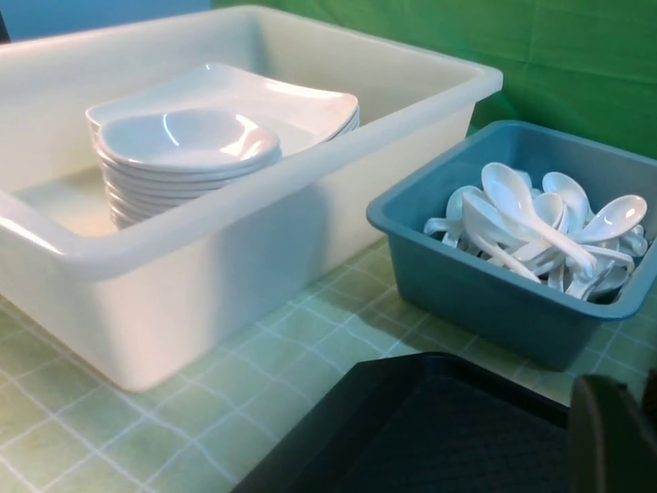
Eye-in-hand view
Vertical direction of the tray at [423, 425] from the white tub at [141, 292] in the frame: down
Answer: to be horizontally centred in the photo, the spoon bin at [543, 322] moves left.
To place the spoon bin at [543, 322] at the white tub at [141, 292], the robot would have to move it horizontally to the left in the image.
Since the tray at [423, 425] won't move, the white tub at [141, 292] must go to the right in the image to meet it.
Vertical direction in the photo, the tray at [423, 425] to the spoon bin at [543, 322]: up.
